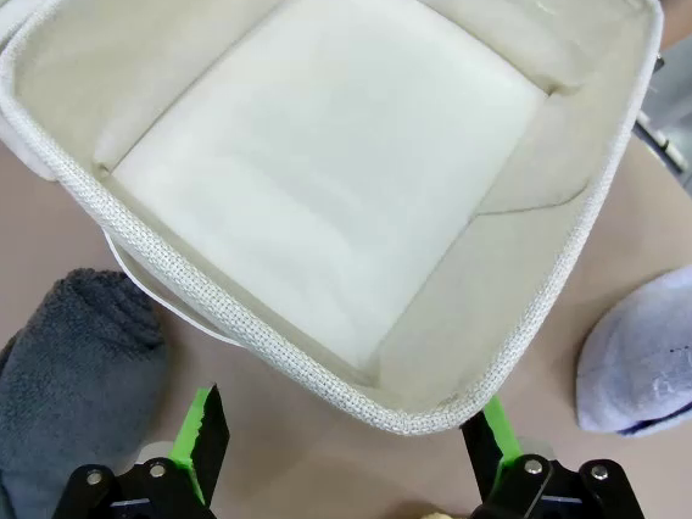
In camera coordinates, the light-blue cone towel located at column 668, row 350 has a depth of 165 millimetres.
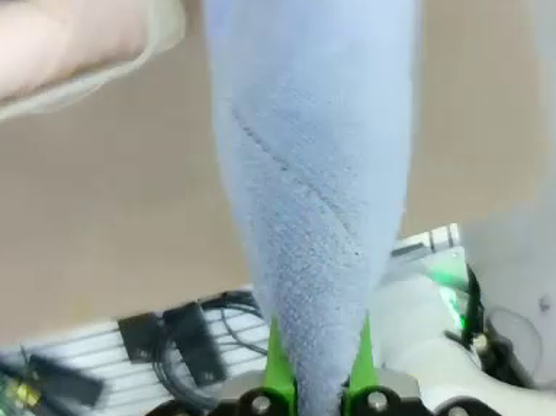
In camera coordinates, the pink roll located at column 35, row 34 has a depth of 378 millimetres.
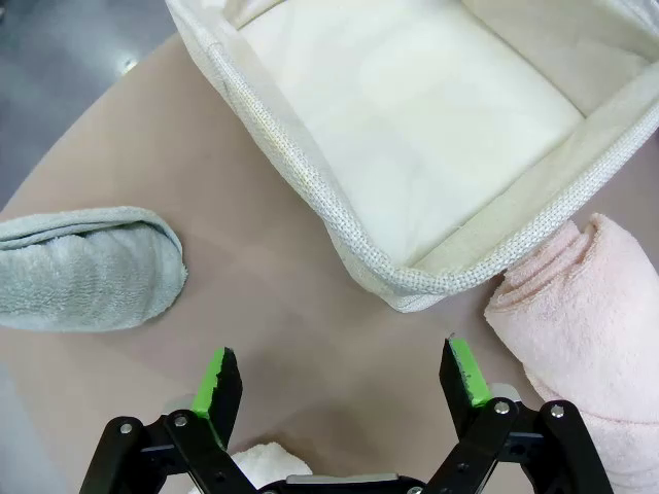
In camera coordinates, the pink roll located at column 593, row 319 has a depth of 150 millimetres.
